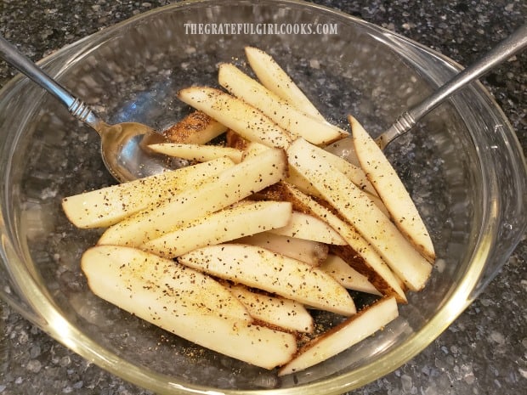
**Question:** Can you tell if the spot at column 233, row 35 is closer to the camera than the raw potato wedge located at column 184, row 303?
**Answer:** No

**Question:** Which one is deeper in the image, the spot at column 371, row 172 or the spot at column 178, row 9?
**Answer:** spot at column 178, row 9

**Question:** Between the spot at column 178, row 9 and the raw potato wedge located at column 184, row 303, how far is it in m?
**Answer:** 0.181

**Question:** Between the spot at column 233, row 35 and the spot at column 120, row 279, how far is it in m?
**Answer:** 0.174

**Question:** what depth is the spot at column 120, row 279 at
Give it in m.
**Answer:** 0.336

